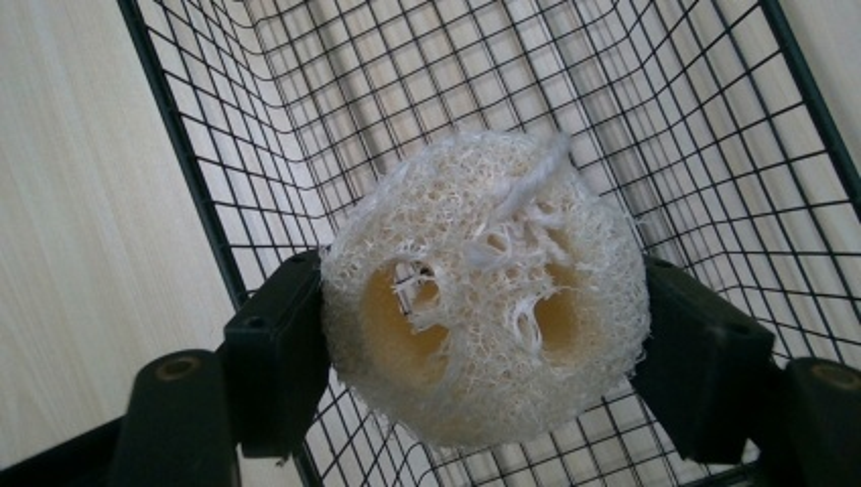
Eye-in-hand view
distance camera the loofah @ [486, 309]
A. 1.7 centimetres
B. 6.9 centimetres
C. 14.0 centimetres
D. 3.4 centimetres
B

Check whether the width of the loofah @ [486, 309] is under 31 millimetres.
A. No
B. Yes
A

